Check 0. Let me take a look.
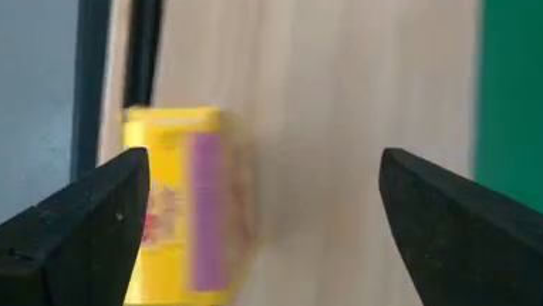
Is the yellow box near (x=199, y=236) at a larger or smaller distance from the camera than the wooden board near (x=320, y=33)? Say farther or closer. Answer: Closer.
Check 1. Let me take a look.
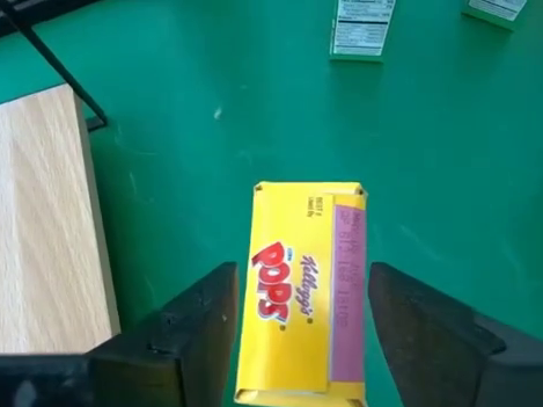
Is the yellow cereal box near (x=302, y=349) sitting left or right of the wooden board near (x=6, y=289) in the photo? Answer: Right.
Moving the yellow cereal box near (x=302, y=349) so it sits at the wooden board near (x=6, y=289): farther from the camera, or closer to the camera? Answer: Farther.
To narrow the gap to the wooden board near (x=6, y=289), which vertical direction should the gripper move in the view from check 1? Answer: Down.
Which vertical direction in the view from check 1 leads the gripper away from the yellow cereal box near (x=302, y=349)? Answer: Up.
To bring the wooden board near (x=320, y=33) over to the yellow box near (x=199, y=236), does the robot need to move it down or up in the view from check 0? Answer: Down.
